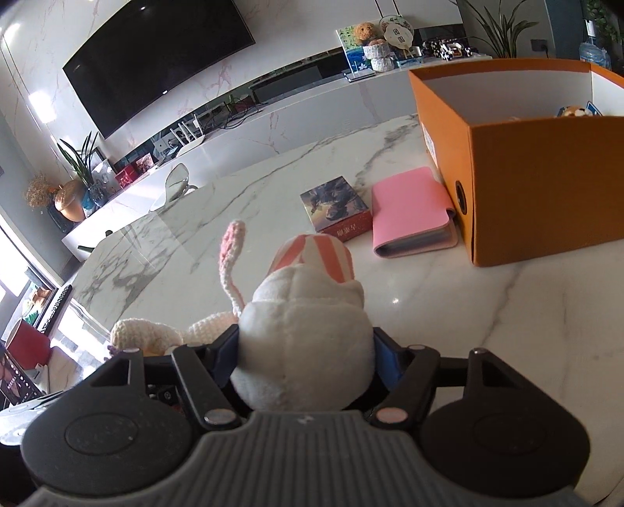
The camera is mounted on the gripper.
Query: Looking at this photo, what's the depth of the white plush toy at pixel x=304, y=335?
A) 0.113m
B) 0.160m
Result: A
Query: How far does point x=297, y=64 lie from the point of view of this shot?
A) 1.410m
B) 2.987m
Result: A
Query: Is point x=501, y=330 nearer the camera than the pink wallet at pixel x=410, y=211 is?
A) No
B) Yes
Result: B
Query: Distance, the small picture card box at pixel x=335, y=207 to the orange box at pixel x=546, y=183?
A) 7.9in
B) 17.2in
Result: A
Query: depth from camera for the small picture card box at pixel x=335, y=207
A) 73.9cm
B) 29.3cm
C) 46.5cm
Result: B
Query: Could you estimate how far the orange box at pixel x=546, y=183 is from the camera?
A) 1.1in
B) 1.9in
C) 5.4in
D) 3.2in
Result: C
